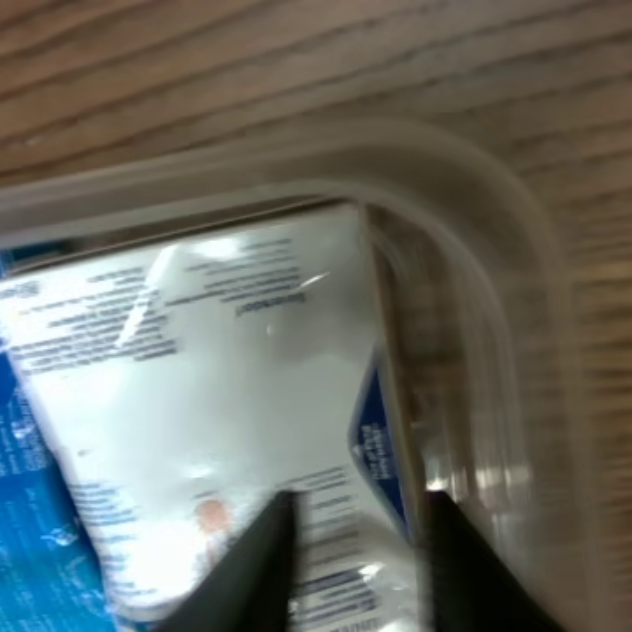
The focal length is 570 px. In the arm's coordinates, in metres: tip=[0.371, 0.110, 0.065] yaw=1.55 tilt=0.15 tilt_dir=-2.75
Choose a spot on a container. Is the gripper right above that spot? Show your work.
Container: pixel (466, 237)
Going straight down, the gripper lands at: (369, 362)
Error right in the picture ~ 0.025 m
Error up in the picture ~ 0.037 m
Picture right, in the arm's axes = (cos(yaw), sin(yaw)) = (cos(1.55), sin(1.55)) = (0.021, 1.000)
Picture up, in the arm's axes = (-sin(yaw), cos(yaw)) = (-1.000, 0.021)
Move = error right * picture right + error up * picture up = 0.025 * (0.021, 1.000) + 0.037 * (-1.000, 0.021) = (-0.036, 0.026) m
Target = tip + move = (0.371, 0.110) + (-0.036, 0.026) = (0.335, 0.136) m
Distance to move = sqrt((-0.036)**2 + 0.026**2) = 0.044 m
Lined up (within 0.02 m)? 0.044 >= 0.02, so no
